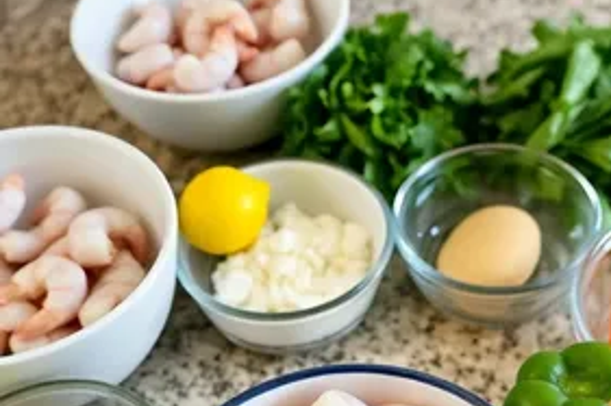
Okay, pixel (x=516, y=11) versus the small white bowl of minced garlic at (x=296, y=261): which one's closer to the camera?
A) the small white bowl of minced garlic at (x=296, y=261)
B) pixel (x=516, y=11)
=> A) the small white bowl of minced garlic at (x=296, y=261)
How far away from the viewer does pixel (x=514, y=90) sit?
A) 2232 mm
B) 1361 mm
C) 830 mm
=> C) 830 mm
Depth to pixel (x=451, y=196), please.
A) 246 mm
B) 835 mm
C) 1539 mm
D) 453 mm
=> B) 835 mm
